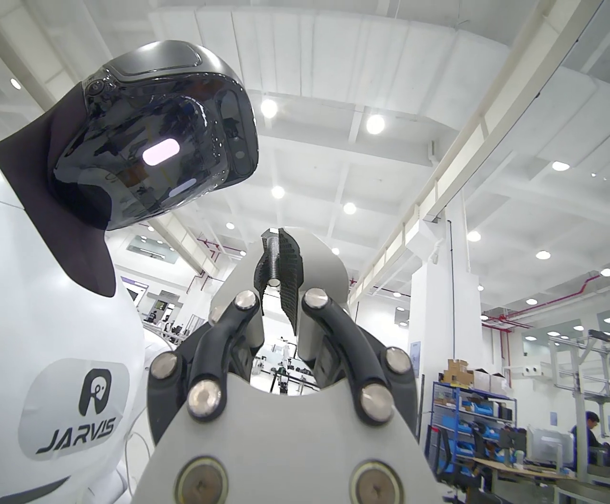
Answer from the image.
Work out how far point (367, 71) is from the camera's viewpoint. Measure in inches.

About 127.0 inches

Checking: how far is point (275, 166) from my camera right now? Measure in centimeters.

About 477.6 centimeters

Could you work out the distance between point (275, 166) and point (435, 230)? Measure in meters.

About 3.450 meters

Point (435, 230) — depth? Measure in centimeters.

About 436.0 centimeters

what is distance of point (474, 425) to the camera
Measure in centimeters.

About 348.2 centimeters

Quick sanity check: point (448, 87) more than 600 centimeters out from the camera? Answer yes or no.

No

